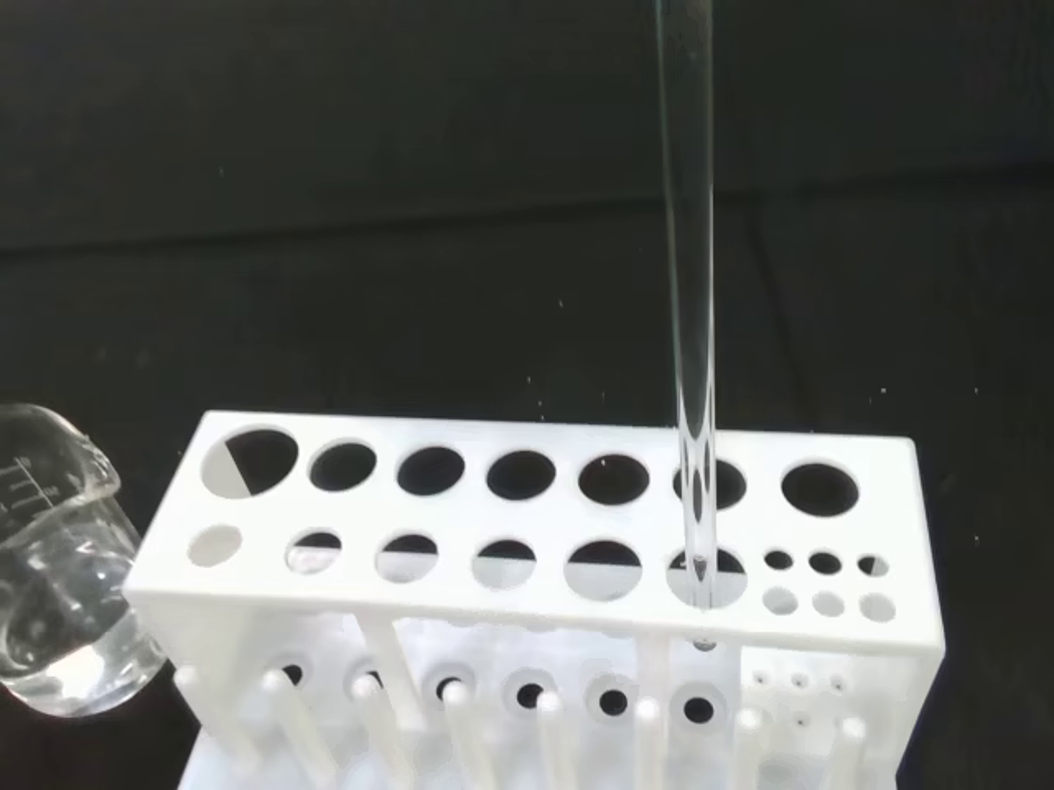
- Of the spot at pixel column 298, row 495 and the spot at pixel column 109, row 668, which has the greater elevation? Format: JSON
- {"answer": "spot at pixel column 298, row 495"}
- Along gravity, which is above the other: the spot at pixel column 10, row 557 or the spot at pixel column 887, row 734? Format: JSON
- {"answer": "spot at pixel column 10, row 557"}
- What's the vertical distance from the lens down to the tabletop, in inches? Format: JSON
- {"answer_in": 13.1}
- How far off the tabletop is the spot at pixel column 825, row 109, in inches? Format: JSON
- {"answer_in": 0.0}
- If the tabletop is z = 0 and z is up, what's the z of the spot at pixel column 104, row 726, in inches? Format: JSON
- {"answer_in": 0.0}
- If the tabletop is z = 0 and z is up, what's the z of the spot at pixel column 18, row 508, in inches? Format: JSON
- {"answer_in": 2.0}
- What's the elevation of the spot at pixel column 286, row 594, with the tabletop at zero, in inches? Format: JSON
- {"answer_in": 3.5}
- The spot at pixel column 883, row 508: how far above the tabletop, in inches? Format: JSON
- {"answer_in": 3.5}
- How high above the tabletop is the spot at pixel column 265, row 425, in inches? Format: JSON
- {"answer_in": 3.4}
